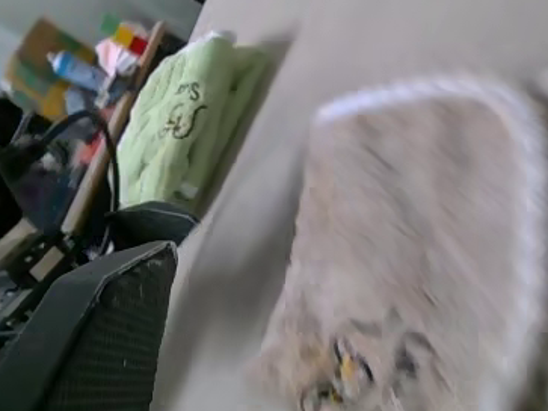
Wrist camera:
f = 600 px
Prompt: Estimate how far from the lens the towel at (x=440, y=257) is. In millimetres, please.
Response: 179

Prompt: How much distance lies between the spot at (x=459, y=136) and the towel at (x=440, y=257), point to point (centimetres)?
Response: 3.9

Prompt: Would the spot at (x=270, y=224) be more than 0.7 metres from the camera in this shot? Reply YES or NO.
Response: NO

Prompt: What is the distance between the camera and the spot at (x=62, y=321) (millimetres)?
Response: 70

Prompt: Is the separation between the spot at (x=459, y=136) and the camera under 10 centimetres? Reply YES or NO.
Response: NO

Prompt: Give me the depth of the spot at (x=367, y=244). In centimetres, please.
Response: 21.4

